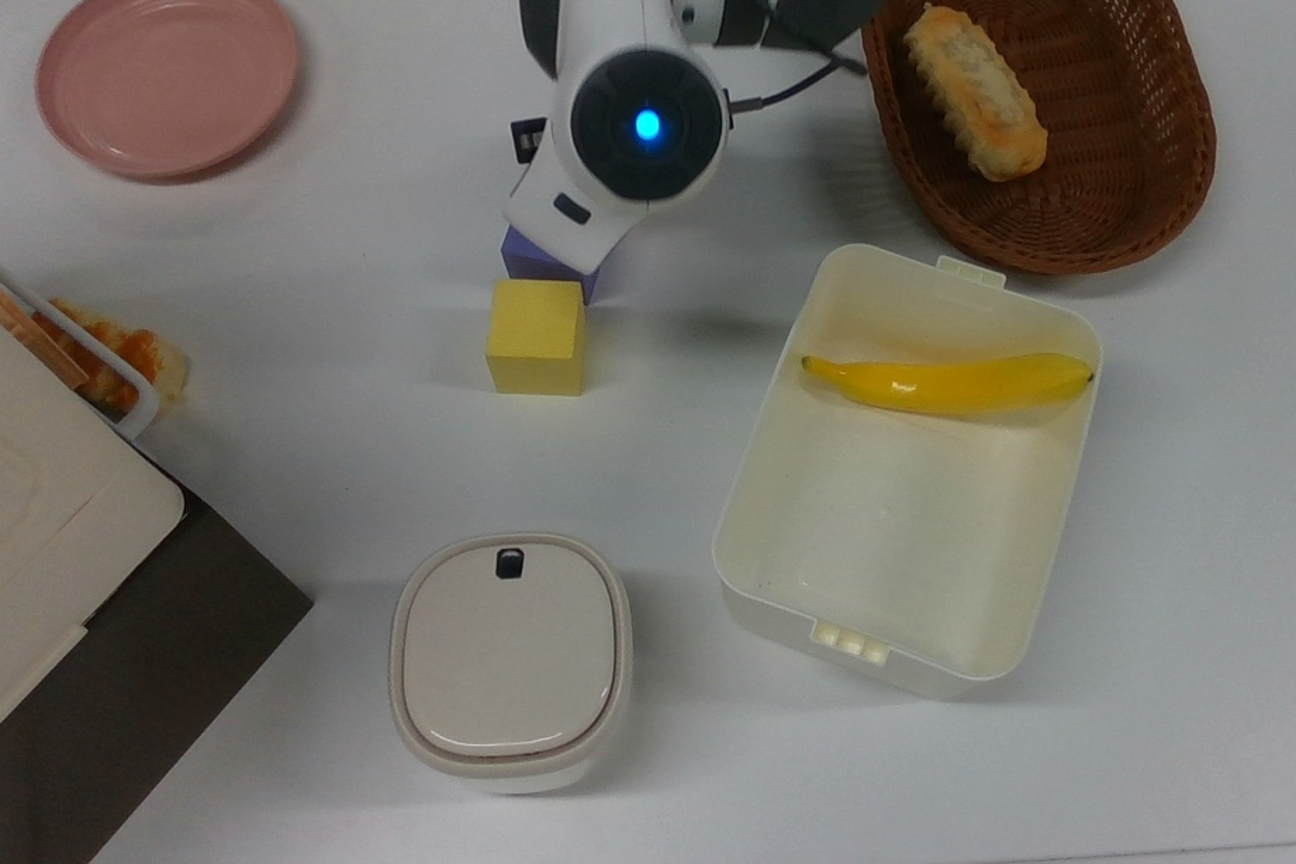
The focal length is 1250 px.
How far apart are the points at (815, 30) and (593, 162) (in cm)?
13.5
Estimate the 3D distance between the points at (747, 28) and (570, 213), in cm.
15.9
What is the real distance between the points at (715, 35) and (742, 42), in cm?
2.0
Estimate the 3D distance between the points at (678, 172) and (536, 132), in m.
0.26
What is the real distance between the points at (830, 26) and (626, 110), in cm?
12.0
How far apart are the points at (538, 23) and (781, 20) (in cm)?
11.8
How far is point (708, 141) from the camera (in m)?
0.57
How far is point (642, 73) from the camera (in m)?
0.56
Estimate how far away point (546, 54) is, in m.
0.60
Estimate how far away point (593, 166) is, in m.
0.57
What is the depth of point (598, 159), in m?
0.57
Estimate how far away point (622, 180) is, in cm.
57.6
